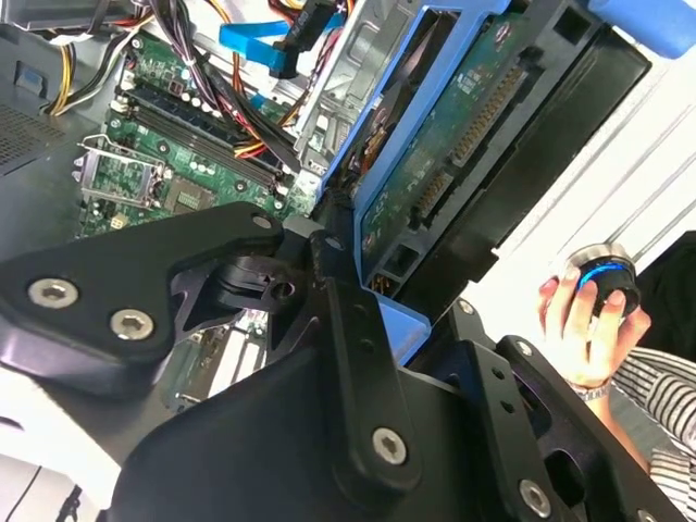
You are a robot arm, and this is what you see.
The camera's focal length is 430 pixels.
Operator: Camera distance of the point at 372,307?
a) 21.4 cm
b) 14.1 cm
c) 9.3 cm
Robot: c
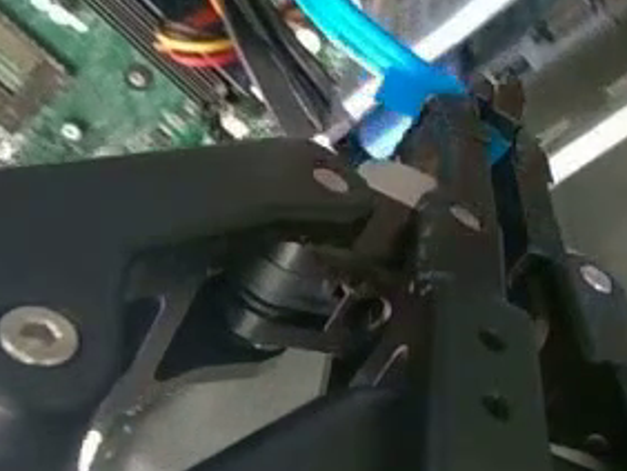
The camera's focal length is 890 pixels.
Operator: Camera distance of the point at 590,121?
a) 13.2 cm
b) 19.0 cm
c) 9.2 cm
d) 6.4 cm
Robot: b
